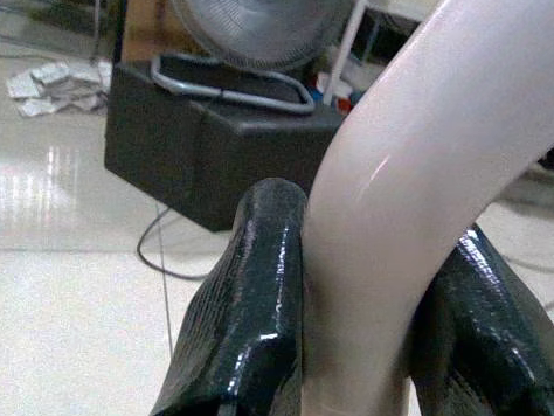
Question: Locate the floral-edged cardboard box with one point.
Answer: Not in this picture

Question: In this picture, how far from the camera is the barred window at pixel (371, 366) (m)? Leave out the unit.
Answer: Not in the image

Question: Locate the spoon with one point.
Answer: Not in view

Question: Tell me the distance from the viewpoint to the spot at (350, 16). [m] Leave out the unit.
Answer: 1.261

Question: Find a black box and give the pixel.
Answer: (220, 151)

